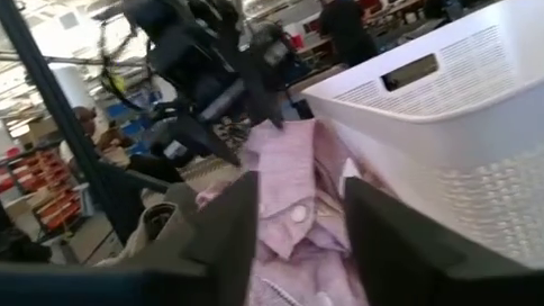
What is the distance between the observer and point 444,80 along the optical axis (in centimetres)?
49.3

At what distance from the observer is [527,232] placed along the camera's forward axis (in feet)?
0.53

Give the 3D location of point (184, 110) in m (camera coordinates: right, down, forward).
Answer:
(-0.086, -0.042, 0.358)

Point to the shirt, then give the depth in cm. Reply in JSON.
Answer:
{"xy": [295, 214], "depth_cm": 29.1}

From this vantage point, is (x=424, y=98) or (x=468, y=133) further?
(x=424, y=98)

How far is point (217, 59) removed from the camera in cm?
35.8

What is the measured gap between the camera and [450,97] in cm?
49.3

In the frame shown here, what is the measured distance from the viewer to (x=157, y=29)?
0.34m

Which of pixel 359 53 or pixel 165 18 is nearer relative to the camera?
pixel 165 18

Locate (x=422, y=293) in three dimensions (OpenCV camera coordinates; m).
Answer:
(0.026, 0.024, 0.064)

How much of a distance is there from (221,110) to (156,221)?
15.8cm

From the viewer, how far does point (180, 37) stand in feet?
1.10

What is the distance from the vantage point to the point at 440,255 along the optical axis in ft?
0.20

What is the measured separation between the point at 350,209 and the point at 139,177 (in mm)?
770

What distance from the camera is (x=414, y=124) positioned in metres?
0.16

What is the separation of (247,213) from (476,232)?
0.436 ft

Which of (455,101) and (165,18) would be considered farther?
(455,101)

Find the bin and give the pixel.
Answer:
[492, 102]

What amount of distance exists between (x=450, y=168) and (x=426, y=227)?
0.324 ft
